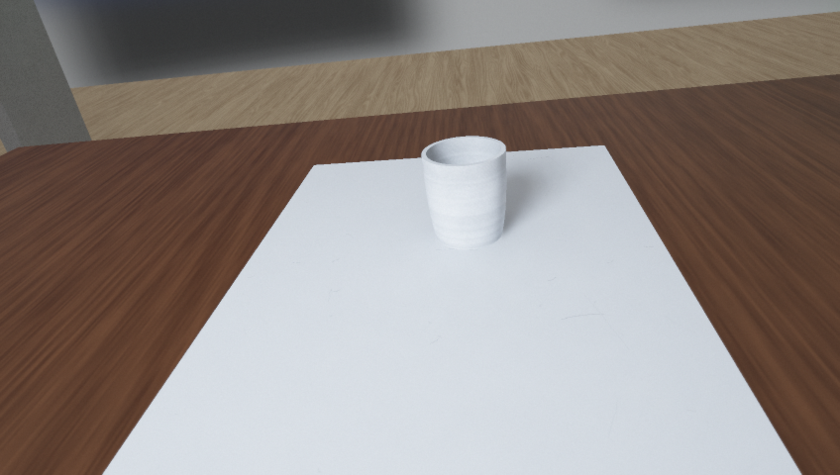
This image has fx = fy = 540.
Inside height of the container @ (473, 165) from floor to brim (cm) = 3.8
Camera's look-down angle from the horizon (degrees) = 29
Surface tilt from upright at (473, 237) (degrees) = 8
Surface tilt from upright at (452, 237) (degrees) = 8
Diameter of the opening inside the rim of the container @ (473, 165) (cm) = 3.7
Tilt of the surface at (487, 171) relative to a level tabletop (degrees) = 90
